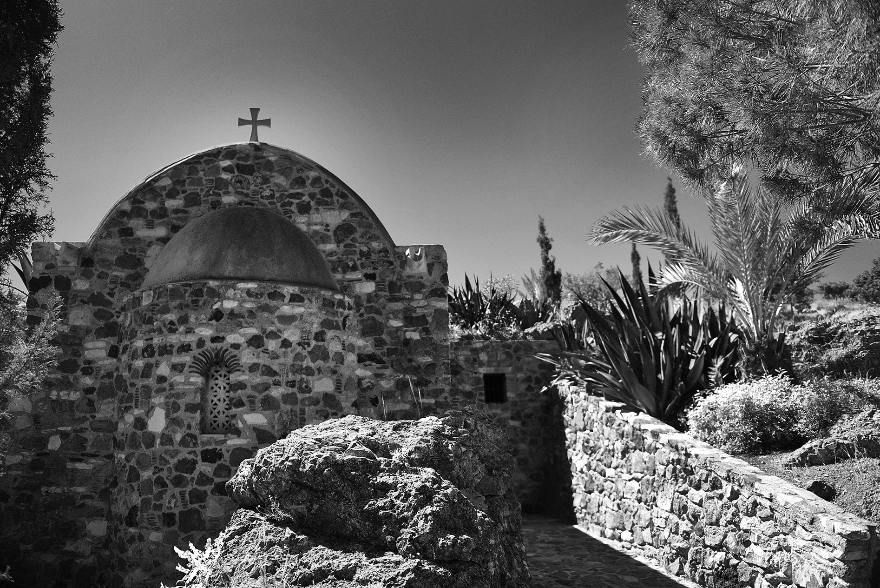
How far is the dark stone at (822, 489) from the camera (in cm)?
548.4
